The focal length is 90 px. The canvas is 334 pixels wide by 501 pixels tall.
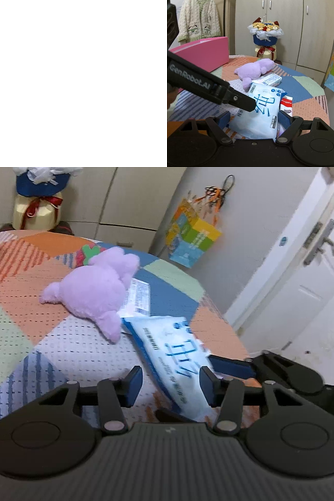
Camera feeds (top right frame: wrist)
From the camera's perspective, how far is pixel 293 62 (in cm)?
90.5

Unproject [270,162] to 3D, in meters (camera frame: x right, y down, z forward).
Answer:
(0.010, 0.040, 0.036)

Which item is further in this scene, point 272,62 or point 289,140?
point 272,62

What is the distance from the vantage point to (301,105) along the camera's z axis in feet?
0.66

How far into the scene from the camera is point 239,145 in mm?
49

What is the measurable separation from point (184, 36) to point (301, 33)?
1.17 m

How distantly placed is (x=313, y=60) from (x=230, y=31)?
1069mm

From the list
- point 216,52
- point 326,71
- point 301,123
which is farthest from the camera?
point 326,71

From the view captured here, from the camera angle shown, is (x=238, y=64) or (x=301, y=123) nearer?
(x=301, y=123)

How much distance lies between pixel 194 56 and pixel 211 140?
26.8cm

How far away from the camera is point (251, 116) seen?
14.4 centimetres

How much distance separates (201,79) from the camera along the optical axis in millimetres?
74

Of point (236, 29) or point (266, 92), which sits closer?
point (266, 92)

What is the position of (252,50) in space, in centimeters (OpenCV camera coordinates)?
(2.3, -36.4, 101.8)

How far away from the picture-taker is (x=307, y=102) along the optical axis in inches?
8.24

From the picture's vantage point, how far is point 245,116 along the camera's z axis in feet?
0.47

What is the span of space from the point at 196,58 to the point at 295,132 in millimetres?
300

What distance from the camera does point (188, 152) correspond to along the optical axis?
0.04m

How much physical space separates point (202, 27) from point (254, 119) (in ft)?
3.94

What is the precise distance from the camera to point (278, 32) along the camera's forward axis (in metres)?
0.62

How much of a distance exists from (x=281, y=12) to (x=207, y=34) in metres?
0.88

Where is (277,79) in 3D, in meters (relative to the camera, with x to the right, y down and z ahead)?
(0.074, -0.010, 0.253)

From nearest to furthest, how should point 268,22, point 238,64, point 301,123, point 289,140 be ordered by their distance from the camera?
point 289,140
point 301,123
point 238,64
point 268,22
